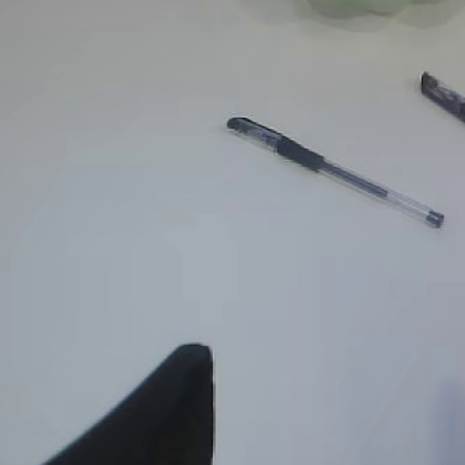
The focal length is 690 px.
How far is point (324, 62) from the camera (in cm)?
48.4
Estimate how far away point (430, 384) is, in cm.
34.6
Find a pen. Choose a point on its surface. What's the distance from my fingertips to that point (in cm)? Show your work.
Where the fingertips would meet: at (348, 392), depth ≈ 12.0 cm
Pen: at (245, 128), depth ≈ 43.8 cm
Forward = object depth - fingertip depth = 43.8 - 12.0 = 31.8 cm
Right of the fingertips ≈ -5.9 cm
Down from the fingertips ≈ -8.4 cm
Straight-line distance = √(forward² + right² + down²) = √(31.8² + (-5.9)² + (-8.4)²) = 33.4 cm
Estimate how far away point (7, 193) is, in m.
0.410
